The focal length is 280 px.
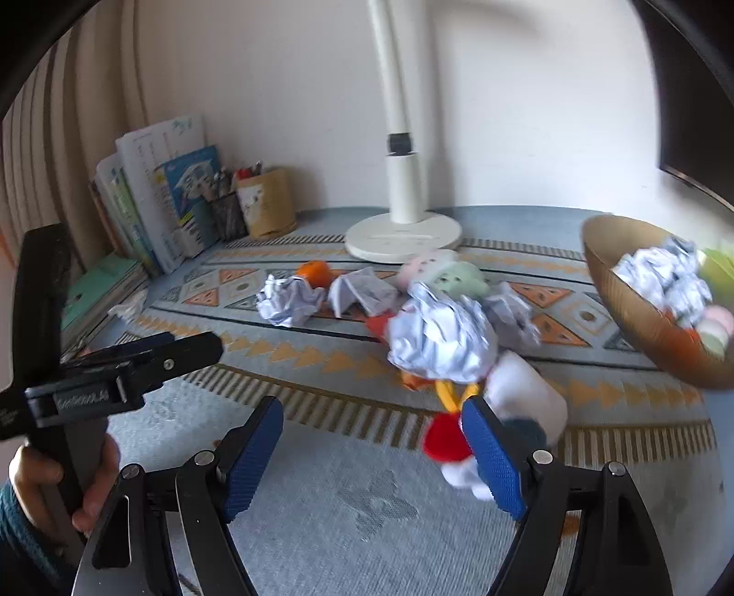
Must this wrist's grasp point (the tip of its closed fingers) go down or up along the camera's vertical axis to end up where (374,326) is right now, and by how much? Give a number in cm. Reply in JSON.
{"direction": "up", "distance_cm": 3.5}

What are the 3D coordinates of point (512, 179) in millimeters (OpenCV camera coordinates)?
(218, -223, 353)

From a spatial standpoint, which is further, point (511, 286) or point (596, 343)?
point (511, 286)

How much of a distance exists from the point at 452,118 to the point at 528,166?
13.5 cm

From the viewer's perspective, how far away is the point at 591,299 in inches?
9.18

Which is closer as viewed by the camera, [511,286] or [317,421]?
[317,421]

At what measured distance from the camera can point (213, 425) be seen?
0.183 meters

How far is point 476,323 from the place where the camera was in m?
0.138

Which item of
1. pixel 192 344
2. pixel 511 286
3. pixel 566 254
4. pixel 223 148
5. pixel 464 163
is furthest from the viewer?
pixel 223 148

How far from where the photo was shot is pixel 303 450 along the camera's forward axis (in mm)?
164

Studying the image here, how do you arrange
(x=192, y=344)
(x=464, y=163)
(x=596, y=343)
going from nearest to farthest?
1. (x=192, y=344)
2. (x=596, y=343)
3. (x=464, y=163)

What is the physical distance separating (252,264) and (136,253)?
0.307 m

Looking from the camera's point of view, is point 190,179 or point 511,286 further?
point 190,179

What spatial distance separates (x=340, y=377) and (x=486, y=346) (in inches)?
4.49

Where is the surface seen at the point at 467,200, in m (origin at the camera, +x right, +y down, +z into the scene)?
(0.155, -0.198, 0.403)

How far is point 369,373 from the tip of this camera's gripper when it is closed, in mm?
77

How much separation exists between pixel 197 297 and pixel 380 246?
262 millimetres

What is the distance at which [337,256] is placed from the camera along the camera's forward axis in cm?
36.5

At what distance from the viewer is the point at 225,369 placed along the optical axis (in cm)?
22.8

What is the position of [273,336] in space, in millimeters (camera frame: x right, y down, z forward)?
(-91, 11, 255)

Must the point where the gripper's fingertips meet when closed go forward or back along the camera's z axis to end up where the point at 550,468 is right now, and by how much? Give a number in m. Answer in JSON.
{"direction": "back", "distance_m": 0.067}

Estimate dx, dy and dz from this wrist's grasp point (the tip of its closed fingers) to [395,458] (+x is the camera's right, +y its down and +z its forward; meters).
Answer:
(0.014, 0.042, 0.024)

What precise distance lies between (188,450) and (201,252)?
0.464 metres

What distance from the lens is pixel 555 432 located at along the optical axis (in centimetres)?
12.1

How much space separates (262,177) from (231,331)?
278 mm

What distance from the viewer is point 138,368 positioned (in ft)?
0.289

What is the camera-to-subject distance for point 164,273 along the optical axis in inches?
17.79
